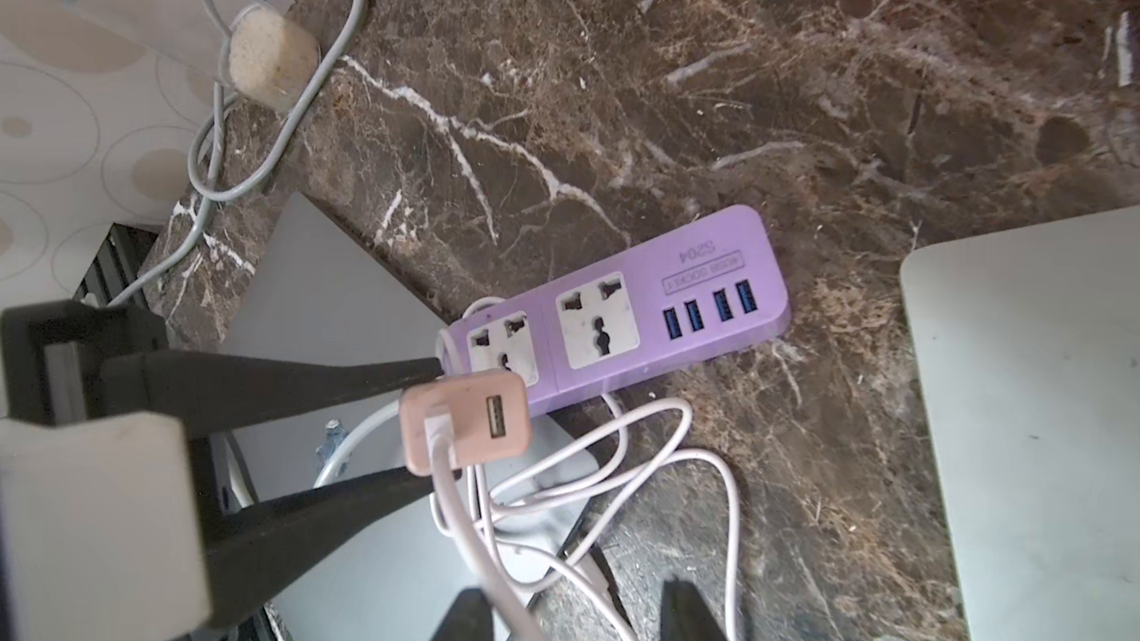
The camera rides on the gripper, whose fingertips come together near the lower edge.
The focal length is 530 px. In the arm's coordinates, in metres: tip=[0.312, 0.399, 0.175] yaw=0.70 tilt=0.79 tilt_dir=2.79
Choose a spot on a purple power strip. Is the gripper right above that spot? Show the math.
Purple power strip: at (681, 300)
Going straight down, the gripper lands at: (737, 503)
Offset right in the picture ≈ -0.014 m
Offset up in the picture ≈ 0.078 m
Picture right, in the arm's axes = (cos(yaw), sin(yaw)) = (cos(0.70), sin(0.70)) = (0.765, 0.644)
Picture up, in the arm's axes = (-sin(yaw), cos(yaw)) = (-0.644, 0.765)
Move = offset right * picture right + offset up * picture up = -0.014 * (0.765, 0.644) + 0.078 * (-0.644, 0.765) = (-0.061, 0.051) m
New position = tip + move = (0.312, 0.399) + (-0.061, 0.051) = (0.251, 0.450) m
Distance to move = sqrt((-0.061)^2 + 0.051^2) = 0.080 m
Lined up (within 0.02 m)? 0.080 >= 0.02, so no
